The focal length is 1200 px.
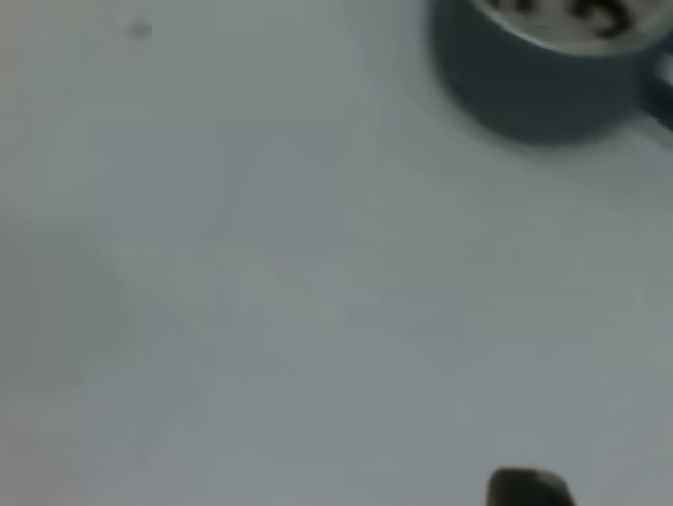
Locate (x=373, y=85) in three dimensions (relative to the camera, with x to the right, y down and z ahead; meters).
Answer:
(0.015, -0.067, 0.476)

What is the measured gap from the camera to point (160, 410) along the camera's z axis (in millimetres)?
443

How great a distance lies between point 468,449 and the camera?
0.44 m

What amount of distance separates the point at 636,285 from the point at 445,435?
0.305 ft

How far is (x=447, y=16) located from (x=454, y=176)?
0.217ft

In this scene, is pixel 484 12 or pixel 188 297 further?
pixel 188 297

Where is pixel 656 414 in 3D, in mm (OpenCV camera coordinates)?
(117, 59, 445)

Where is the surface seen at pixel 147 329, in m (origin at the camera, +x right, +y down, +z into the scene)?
(-0.071, 0.029, 0.451)

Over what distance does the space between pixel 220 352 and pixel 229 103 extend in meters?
0.10

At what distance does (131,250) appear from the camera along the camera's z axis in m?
0.46

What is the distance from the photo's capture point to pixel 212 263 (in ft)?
1.50

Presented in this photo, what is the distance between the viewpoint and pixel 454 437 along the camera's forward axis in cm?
44.2

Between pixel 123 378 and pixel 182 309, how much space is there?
0.110 feet

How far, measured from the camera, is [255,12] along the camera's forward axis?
1.585 feet

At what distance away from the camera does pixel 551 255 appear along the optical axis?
459mm

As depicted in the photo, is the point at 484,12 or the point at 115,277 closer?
the point at 484,12

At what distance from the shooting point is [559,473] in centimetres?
43.9

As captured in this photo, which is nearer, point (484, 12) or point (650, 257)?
point (484, 12)

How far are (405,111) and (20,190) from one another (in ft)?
0.50

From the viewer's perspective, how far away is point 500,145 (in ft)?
1.54

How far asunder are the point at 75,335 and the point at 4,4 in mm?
139
